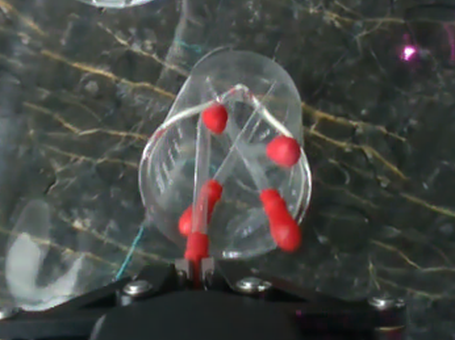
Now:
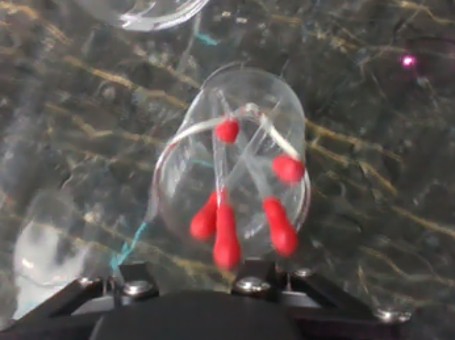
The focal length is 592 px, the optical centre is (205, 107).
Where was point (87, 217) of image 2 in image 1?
[76, 224]
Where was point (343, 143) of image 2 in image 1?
[344, 127]
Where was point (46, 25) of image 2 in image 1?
[20, 18]
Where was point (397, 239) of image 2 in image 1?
[408, 229]
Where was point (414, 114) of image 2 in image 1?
[418, 90]
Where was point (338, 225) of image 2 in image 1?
[344, 216]
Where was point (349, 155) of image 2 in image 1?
[351, 139]
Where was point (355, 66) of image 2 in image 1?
[352, 41]
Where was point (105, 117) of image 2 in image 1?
[89, 114]
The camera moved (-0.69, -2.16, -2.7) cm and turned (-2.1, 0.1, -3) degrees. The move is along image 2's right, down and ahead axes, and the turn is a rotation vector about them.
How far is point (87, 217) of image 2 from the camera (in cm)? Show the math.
Match in image 1: (76, 224)
Lens distortion: small
Corrected for the turn = (76, 224) rotated by (2.1, -0.1, 3) degrees = (70, 195)
Parallax in y = 195 - 217 = -22 px
Pixels from centre = 195 - 107 = 88 px
Depth = (focal length * move down - pixels from centre * move ahead) / parallax = (592 * (-2.16) - 88 * (-2.7)) / (-22) = (-1278.72 - (-237.6)) / (-22) = -1041.12 / (-22) = 47.3 cm
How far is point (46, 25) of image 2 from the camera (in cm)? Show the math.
Match in image 1: (20, 18)
Lens distortion: small
Corrected for the turn = (20, 18) rotated by (2.1, -0.1, 3) degrees = (23, -14)
Parallax in y = -14 - 25 = -39 px
Pixels from centre = -14 - 107 = -121 px
Depth = (focal length * move down - pixels from centre * move ahead) / parallax = (592 * (-2.16) - (-121) * (-2.7)) / (-39) = (-1278.72 - 326.7) / (-39) = -1605.42 / (-39) = 41.2 cm
